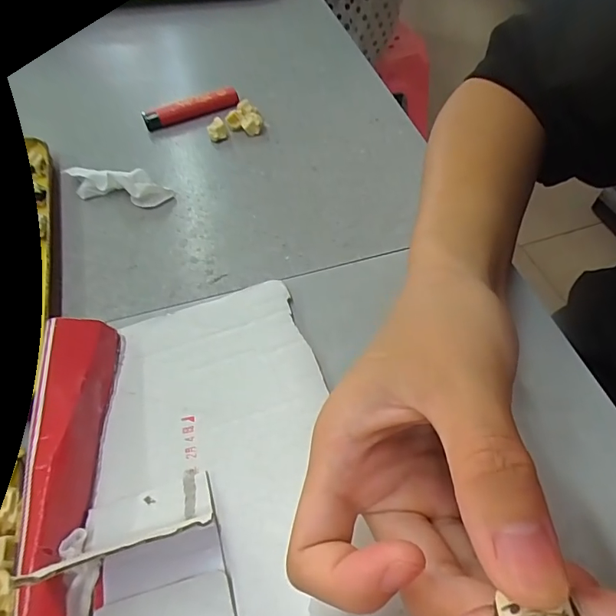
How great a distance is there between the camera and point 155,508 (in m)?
0.190

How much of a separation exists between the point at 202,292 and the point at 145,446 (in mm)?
94

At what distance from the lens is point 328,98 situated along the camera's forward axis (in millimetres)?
368

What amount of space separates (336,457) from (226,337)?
12.2 centimetres

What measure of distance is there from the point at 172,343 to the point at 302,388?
0.076 m

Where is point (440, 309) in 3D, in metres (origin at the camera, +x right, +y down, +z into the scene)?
(0.044, 0.001, 0.147)

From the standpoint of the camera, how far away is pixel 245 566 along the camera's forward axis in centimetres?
17.9

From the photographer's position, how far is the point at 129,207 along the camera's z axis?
310mm

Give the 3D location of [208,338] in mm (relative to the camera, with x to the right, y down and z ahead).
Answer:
(-54, 17, 244)

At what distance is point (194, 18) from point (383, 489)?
1.718ft

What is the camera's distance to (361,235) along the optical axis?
28.4cm

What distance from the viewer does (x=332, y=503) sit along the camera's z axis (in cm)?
13.4

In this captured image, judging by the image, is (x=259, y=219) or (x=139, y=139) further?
(x=139, y=139)

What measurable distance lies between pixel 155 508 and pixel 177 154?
25.9 centimetres

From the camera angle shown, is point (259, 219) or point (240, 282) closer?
point (240, 282)

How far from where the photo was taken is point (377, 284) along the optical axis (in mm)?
263

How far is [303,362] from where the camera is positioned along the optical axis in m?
0.231

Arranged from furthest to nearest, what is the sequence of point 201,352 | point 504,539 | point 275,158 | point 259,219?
point 275,158 > point 259,219 > point 201,352 > point 504,539

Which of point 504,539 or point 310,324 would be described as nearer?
point 504,539

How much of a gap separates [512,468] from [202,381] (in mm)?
163

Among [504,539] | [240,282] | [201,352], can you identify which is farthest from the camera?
[240,282]

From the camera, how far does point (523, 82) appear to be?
0.892 feet

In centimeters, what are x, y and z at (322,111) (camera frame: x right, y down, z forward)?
(1.2, -15.9, 36.0)
